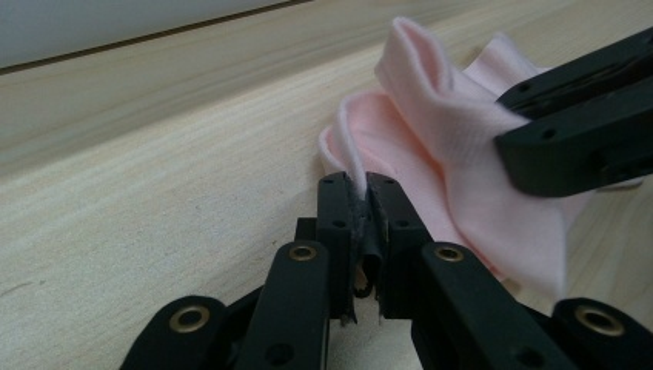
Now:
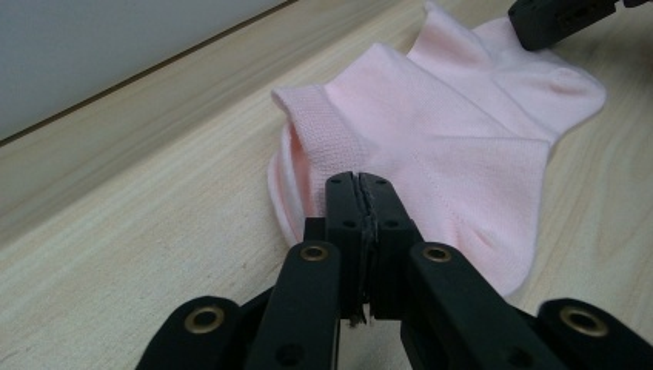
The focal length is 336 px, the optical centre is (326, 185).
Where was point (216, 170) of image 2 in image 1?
[257, 140]
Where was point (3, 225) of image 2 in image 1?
[31, 149]
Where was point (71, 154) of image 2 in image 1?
[110, 91]
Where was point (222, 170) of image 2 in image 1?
[263, 142]
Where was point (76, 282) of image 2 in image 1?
[100, 224]
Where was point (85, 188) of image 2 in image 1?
[121, 129]
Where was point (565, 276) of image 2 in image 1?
hidden
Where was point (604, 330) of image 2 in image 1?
on the gripper
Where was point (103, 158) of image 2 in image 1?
[143, 102]
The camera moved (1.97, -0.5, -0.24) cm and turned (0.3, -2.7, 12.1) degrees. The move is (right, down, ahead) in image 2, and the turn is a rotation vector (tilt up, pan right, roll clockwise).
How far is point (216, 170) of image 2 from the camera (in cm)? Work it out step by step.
Match in image 1: (257, 140)
Lens distortion: small
With the camera's turn undone = (257, 140) rotated by (-0.3, 2.7, -12.1) degrees = (266, 156)
Shift in x = 266 - 216 = 50 px
Pixels from centre = 266 - 326 = -60 px
Depth = (focal length · move right - pixels from centre · move ahead) / shift = (336 · 1.97 - (-60) · (-0.24)) / 50 = (661.92 - 14.4) / 50 = 647.52 / 50 = 13.0 cm
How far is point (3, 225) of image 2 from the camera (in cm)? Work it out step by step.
Match in image 1: (31, 149)
Lens distortion: small
With the camera's turn undone = (31, 149) rotated by (-0.3, 2.7, -12.1) degrees = (57, 211)
Shift in x = 57 - 3 = 54 px
Pixels from centre = 57 - 326 = -269 px
Depth = (focal length · move right - pixels from centre · move ahead) / shift = (336 · 1.97 - (-269) · (-0.24)) / 54 = (661.92 - 64.56) / 54 = 597.36 / 54 = 11.1 cm
